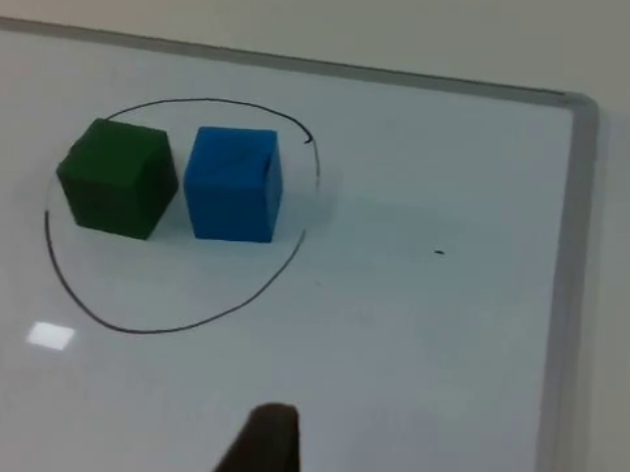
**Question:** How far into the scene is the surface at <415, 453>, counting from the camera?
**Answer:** 39.2 cm

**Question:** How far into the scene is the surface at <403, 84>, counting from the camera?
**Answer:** 58.9 cm

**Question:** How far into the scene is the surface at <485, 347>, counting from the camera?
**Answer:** 43.2 cm

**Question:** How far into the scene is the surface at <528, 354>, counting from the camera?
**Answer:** 42.8 cm

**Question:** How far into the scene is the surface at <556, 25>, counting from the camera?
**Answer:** 63.8 cm

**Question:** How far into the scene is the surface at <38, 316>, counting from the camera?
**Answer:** 46.1 cm

